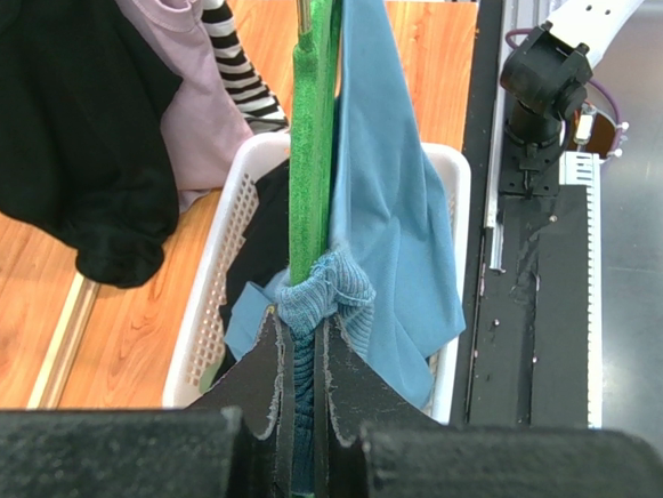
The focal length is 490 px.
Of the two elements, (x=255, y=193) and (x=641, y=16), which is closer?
(x=255, y=193)

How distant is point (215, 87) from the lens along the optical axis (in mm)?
507

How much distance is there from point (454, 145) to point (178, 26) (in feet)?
1.282

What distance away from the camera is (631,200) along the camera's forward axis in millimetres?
605

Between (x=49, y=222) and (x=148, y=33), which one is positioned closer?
(x=148, y=33)

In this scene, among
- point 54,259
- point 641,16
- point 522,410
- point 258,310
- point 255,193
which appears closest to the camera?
point 258,310

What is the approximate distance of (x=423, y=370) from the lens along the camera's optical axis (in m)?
0.432

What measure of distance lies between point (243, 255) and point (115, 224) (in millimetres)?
189

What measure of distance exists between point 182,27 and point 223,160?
193 mm

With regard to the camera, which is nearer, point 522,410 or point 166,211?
point 522,410

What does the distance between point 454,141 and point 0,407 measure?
0.677m

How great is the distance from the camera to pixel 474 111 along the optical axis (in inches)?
27.33

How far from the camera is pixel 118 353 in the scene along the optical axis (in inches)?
23.53

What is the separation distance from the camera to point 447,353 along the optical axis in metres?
0.448

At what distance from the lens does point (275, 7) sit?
2.727ft

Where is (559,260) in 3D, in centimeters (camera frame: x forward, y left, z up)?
(58.3, -26.5, -1.4)

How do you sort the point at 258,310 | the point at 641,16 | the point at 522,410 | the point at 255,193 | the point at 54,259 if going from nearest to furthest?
the point at 258,310 < the point at 522,410 < the point at 255,193 < the point at 54,259 < the point at 641,16

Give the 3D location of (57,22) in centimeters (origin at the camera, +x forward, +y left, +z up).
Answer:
(38.9, 22.2, 18.3)

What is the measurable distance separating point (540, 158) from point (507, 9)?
28.3 cm

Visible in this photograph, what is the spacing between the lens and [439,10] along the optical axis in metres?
0.783

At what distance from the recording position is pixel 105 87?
444 millimetres

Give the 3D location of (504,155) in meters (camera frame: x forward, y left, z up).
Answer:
(0.644, -0.222, 0.119)

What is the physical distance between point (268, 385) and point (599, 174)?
25.57 inches
